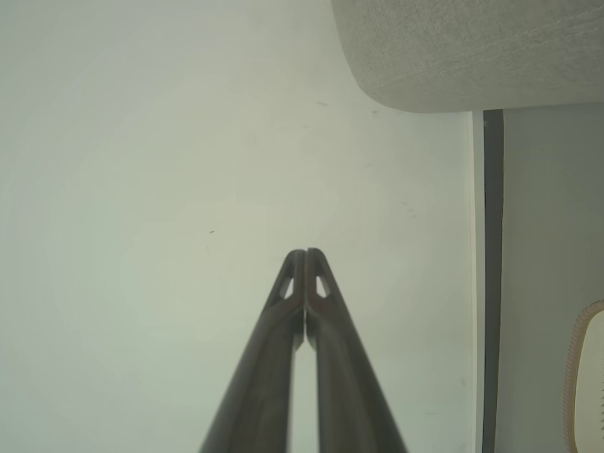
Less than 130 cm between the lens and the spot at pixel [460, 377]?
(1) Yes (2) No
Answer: (1)
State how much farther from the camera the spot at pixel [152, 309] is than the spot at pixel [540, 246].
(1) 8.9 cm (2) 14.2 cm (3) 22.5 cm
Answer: (1)
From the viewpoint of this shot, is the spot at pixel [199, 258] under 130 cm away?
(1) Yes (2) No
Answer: (1)
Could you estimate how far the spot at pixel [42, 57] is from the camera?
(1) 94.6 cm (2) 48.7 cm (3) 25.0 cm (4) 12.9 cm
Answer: (2)
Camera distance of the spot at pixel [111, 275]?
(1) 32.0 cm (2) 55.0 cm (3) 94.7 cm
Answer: (2)
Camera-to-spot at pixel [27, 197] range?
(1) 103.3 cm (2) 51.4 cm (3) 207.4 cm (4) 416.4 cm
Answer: (2)
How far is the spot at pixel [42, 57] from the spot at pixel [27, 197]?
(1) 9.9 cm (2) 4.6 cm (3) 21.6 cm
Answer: (3)
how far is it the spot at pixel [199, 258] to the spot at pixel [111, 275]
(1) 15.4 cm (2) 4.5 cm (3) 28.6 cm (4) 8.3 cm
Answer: (1)
